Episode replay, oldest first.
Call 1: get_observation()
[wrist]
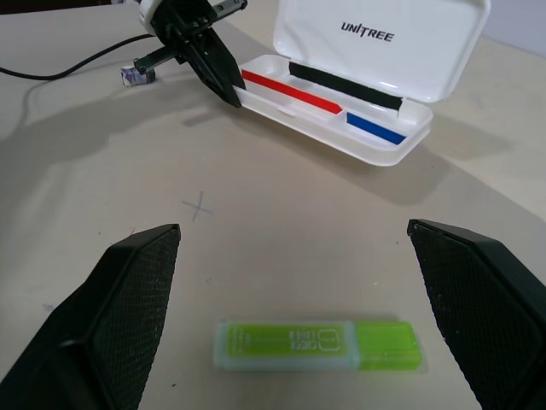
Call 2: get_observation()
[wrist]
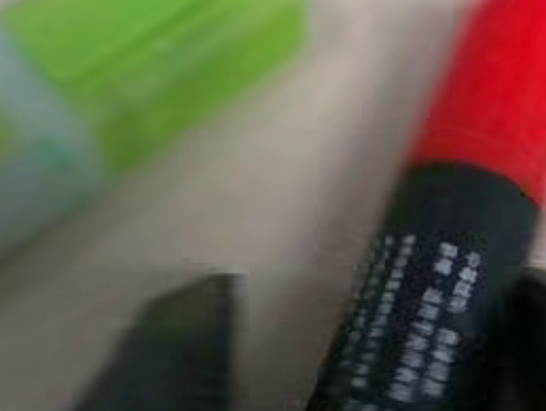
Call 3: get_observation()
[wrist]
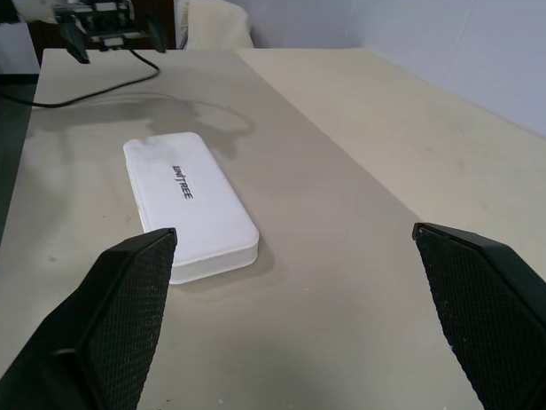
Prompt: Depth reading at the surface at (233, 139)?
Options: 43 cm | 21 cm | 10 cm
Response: 43 cm

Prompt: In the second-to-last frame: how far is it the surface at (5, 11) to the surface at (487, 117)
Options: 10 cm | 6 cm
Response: 6 cm

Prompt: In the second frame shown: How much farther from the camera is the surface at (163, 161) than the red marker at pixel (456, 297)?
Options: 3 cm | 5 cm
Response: 3 cm

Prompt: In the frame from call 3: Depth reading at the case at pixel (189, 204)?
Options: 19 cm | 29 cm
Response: 29 cm

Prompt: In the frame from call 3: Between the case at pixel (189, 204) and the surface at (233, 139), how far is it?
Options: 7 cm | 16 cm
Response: 16 cm

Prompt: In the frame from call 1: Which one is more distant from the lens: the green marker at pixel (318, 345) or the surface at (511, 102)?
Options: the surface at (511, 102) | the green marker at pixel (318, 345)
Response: the surface at (511, 102)

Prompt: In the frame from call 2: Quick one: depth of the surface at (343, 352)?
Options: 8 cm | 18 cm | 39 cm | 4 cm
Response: 8 cm

